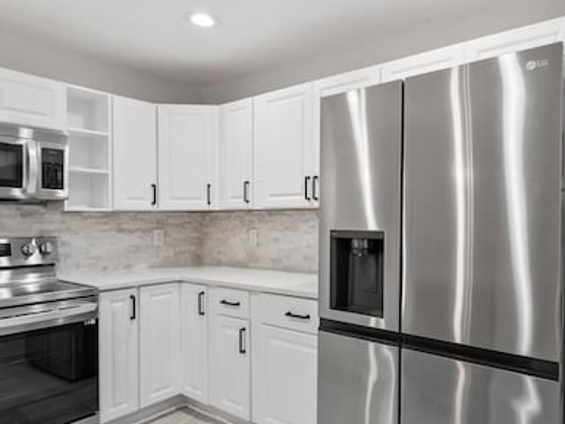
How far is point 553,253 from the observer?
129 cm

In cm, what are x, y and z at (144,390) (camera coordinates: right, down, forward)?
(-87, 115, 295)

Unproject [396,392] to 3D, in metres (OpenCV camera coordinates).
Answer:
(0.46, 0.72, 1.69)

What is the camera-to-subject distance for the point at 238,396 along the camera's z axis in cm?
279

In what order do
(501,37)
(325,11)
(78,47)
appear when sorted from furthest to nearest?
(78,47), (325,11), (501,37)

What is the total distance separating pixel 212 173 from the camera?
11.3 ft

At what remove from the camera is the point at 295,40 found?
116 inches

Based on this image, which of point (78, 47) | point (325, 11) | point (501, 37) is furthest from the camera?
point (78, 47)

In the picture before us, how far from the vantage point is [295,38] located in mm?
2912

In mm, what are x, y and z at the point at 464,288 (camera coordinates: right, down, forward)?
(649, 272, 1491)

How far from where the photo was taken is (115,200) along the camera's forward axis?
321 centimetres

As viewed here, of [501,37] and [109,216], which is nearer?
[501,37]

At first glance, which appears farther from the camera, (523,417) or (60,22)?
(60,22)

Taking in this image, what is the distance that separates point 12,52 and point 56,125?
2.04 feet

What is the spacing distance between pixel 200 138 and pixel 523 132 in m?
2.52

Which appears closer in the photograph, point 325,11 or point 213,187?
point 325,11

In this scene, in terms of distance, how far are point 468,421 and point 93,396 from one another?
6.96 feet

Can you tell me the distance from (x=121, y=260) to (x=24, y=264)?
2.33ft

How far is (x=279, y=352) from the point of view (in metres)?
2.53

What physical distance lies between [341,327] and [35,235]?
2.21 meters

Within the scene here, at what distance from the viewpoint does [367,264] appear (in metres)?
1.87

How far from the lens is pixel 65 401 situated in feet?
8.43

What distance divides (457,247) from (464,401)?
55 centimetres
